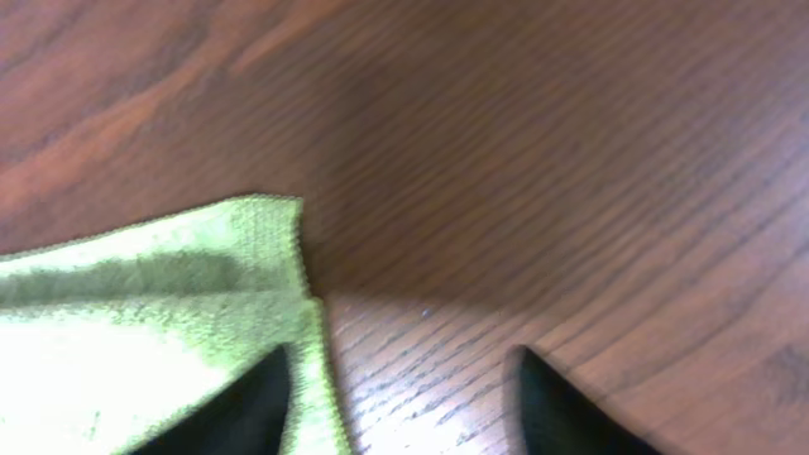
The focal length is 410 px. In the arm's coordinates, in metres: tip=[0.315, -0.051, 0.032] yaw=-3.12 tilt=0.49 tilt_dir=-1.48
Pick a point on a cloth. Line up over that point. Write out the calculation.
Cloth: pixel (153, 307)
Spot straight below the gripper: (405, 335)
Offset right in the picture ≈ -0.089 m
Offset up in the picture ≈ 0.008 m
Picture right, in the arm's axes = (cos(yaw), sin(yaw)) = (cos(-3.12), sin(-3.12)) = (-1.000, -0.022)
Picture up, in the arm's axes = (-sin(yaw), cos(yaw)) = (0.022, -1.000)
Move = offset right · picture right + offset up · picture up = -0.089 · (-1.000, -0.022) + 0.008 · (0.022, -1.000) = (0.089, -0.006) m
Target = tip + move = (0.315, -0.051) + (0.089, -0.006) = (0.404, -0.057) m
Distance to move = √(0.089² + (-0.006)²) = 0.089 m
Lined up before moving (within 0.02 m)? 0.089 ≥ 0.02, so no
